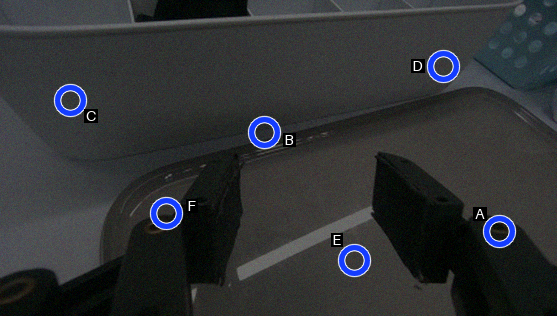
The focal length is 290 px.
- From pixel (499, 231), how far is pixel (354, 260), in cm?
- around 8.2 cm
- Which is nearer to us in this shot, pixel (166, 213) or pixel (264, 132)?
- pixel (166, 213)
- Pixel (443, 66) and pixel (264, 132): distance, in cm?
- around 13.7 cm
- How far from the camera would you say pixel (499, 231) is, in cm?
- around 6.4 cm
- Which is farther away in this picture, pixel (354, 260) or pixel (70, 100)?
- pixel (354, 260)
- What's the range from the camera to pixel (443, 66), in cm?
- around 20.2 cm
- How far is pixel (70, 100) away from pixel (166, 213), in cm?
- around 6.3 cm
